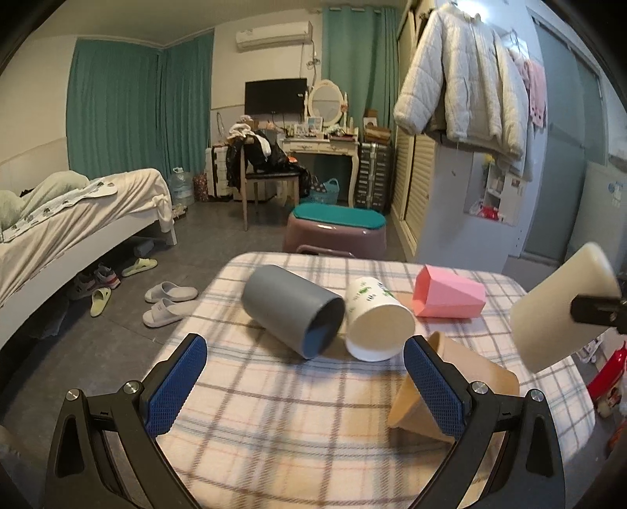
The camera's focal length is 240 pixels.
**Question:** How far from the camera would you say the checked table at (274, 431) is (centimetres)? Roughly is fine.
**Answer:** Approx. 17 cm.

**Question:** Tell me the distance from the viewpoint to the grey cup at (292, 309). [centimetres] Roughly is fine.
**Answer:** Approx. 22 cm.

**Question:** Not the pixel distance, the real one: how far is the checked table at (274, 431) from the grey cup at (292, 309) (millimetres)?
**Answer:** Approx. 112 mm.

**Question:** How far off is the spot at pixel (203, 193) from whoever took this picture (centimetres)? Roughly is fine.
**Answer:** Approx. 262 cm.

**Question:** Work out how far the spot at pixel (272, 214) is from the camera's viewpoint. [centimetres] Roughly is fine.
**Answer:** Approx. 222 cm.

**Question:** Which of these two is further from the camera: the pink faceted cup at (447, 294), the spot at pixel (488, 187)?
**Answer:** The spot at pixel (488, 187).

